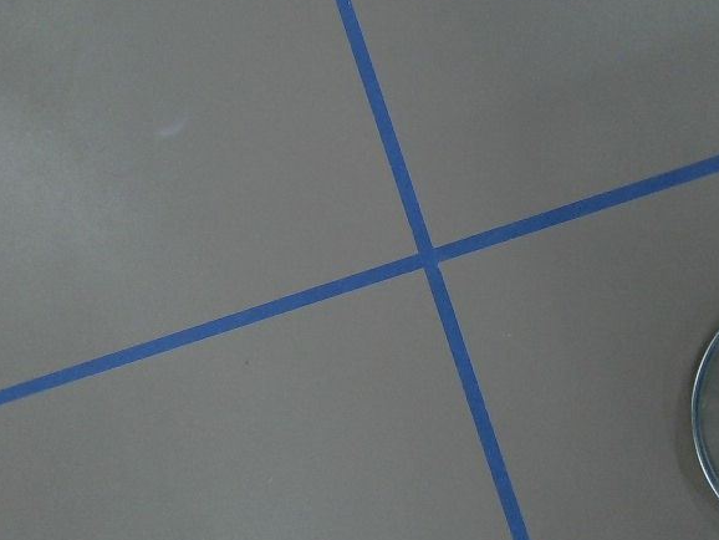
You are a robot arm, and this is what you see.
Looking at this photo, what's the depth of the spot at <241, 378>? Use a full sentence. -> Measured from the camera, the spot at <241, 378> is 0.394 metres away.
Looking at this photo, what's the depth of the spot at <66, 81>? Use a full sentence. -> Measured from the camera, the spot at <66, 81> is 0.421 metres away.
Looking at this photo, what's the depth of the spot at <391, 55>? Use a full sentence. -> Measured from the camera, the spot at <391, 55> is 0.399 metres away.
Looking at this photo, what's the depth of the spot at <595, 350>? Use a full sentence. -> Measured from the camera, the spot at <595, 350> is 0.374 metres away.
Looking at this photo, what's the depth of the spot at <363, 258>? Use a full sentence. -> Measured from the camera, the spot at <363, 258> is 0.392 metres away.
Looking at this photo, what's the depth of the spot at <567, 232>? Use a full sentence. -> Measured from the camera, the spot at <567, 232> is 0.380 metres away.
